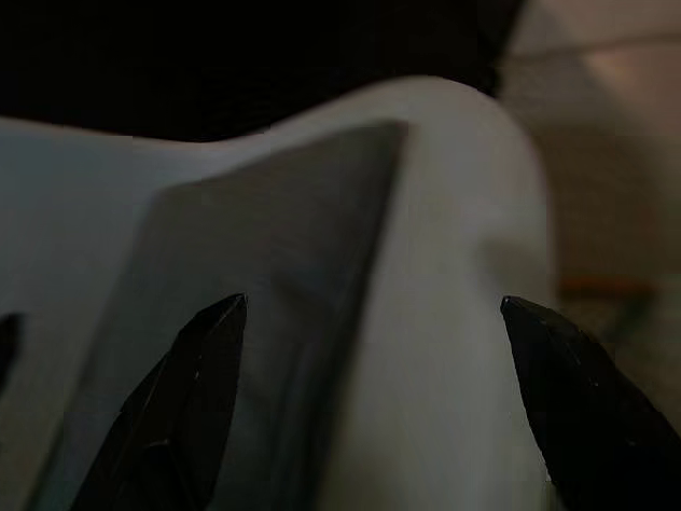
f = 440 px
the spot at (242, 328) range from camera - 116 millimetres
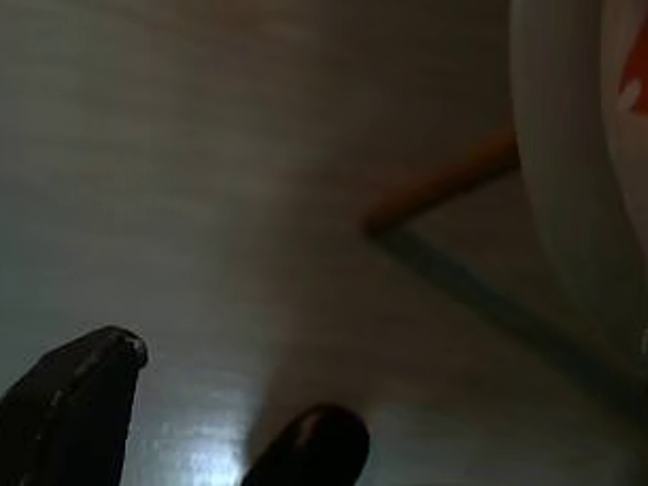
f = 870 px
the spot at (243, 361) range from camera - 625 millimetres
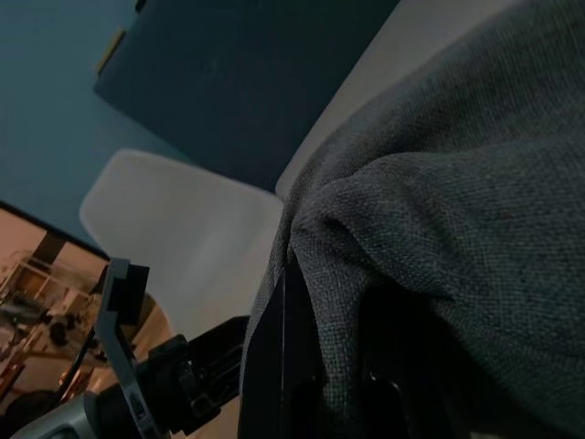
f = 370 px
the grey cloth seen at (439, 183) range from camera - 66 millimetres
